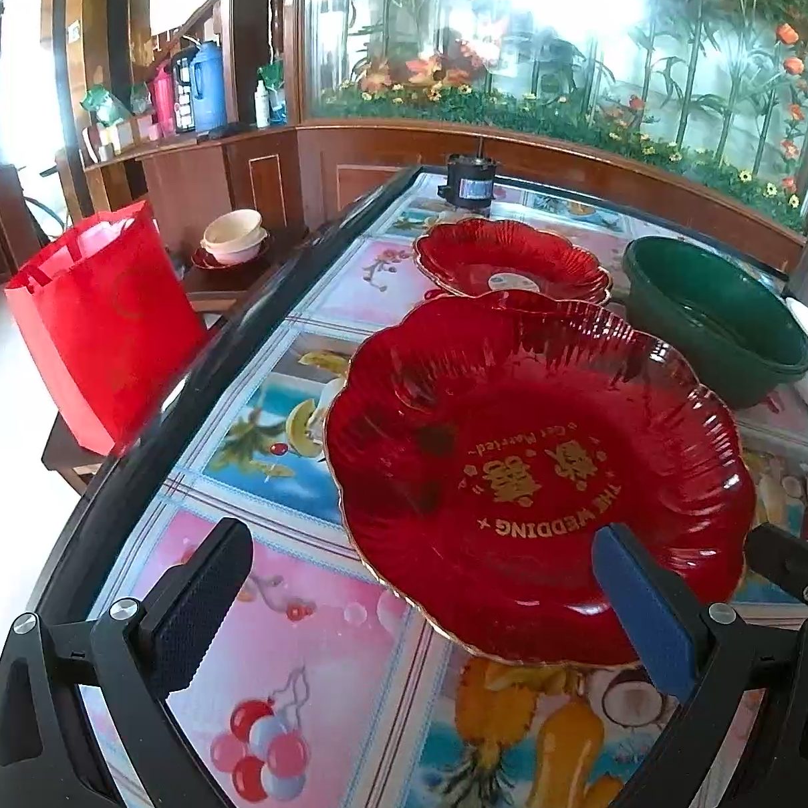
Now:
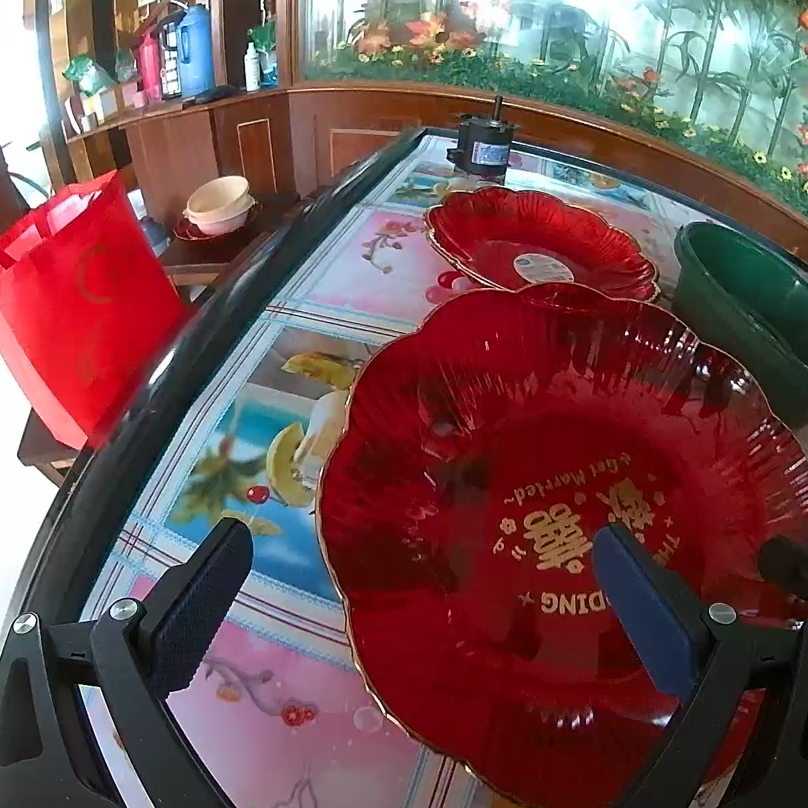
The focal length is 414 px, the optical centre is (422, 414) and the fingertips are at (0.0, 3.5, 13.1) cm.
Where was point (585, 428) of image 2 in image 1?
[537, 401]
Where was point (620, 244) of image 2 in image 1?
[582, 261]
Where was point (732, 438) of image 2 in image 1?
[666, 409]
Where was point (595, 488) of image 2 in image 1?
[544, 446]
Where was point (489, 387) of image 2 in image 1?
[457, 370]
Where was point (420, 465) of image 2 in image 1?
[401, 427]
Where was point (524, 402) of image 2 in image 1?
[486, 382]
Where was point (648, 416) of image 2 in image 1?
[592, 392]
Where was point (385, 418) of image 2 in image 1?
[372, 393]
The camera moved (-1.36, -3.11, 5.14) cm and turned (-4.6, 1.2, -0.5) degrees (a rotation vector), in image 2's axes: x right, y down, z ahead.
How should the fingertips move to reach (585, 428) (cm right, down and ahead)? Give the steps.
Match in image 1: (537, 401)
Lens distortion: small
Without the rotation = (537, 401) rotated by (4.6, -1.2, 0.5) degrees = (529, 369)
Disparity in y = 369 - 428 = -59 px
Pixels from centre = 369 - 414 = -45 px
Depth = (focal length * move down - pixels from centre * move ahead) / disparity = (414 * (-3.11) - (-45) * 5.14) / (-59) = (-1287.54 - (-231.3)) / (-59) = -1056.24 / (-59) = 17.9 cm
Right of the camera: about 7.5 cm
Down from the camera: about 0.6 cm
From the fingertips = (right, down, depth) - fingertips = (7.5, 0.6, 17.9) - (0.0, 3.5, 13.1) = (7.5, -2.9, 4.8) cm
Would the fingertips close on that exact spot? no
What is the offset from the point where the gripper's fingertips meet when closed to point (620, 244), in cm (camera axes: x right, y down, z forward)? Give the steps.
Match in image 1: (582, 261)
Lens distortion: too large to triangulate
Estimated depth: about 25.9 cm
Right of the camera: about 14.5 cm
Down from the camera: about -12.5 cm
From the fingertips = (right, down, depth) - fingertips = (14.5, -12.5, 25.9) - (0.0, 3.5, 13.1) = (14.5, -16.0, 12.8) cm
Would the fingertips close on that exact spot? no
